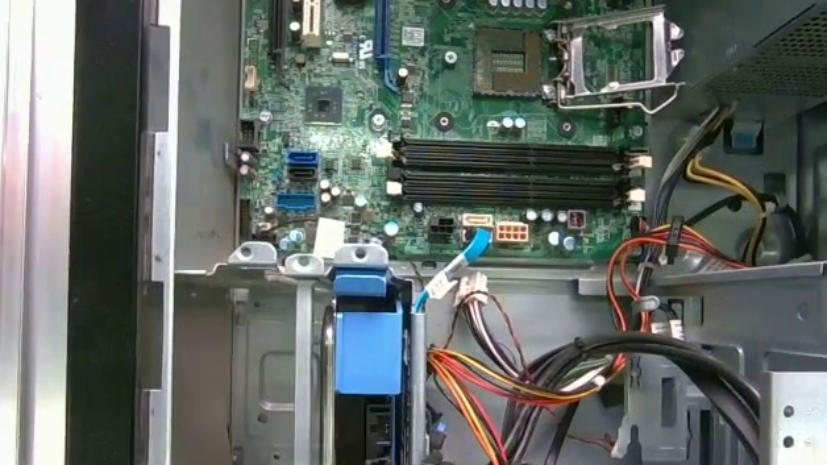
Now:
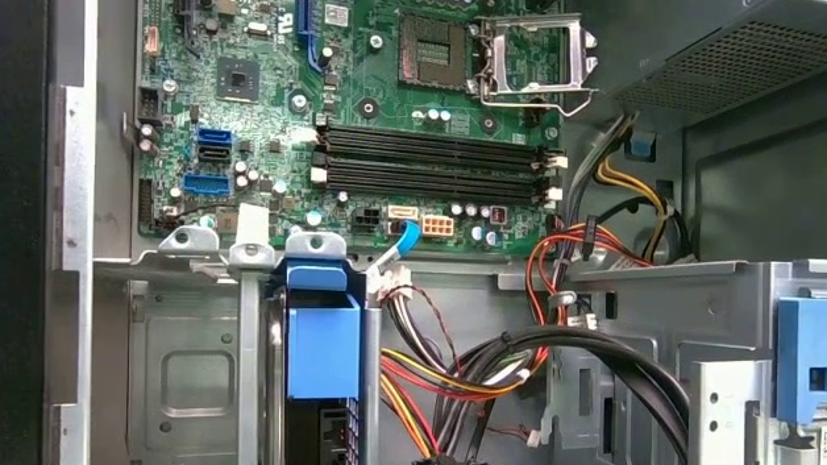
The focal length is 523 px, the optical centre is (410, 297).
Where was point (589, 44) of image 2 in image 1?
[674, 35]
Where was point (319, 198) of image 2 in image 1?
[397, 209]
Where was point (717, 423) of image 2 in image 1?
[793, 439]
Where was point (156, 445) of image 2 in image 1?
[254, 434]
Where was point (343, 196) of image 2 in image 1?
[418, 207]
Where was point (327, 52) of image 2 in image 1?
[402, 72]
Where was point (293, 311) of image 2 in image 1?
[339, 315]
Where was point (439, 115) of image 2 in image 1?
[513, 122]
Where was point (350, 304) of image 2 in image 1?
[395, 309]
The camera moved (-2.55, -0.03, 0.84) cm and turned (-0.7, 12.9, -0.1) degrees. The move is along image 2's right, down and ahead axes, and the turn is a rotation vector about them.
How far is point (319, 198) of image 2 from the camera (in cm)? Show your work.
Same point in image 1: (397, 209)
Lens distortion: small
Without the rotation = (397, 209) rotated by (0.7, -12.9, 0.1) degrees = (276, 199)
Shift in x = 276 − 319 = -43 px
Pixels from centre = 276 − 410 = -134 px
Depth = (focal length × move right − pixels from centre × move ahead) ÷ shift = (523 × (-2.55) − (-134) × 0.84) ÷ (-43) = (-1333.65 − (-112.56)) ÷ (-43) = -1221.09 ÷ (-43) = 28.4 cm
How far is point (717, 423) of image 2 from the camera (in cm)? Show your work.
Same point in image 1: (793, 439)
Lens distortion: small
Without the rotation = (793, 439) rotated by (0.7, -12.9, 0.1) degrees = (634, 416)
Shift in x = 634 − 717 = -83 px
Pixels from centre = 634 − 410 = 224 px
Depth = (focal length × move right − pixels from centre × move ahead) ÷ shift = (523 × (-2.55) − 224 × 0.84) ÷ (-83) = (-1333.65 − 188.16) ÷ (-83) = -1521.81 ÷ (-83) = 18.3 cm
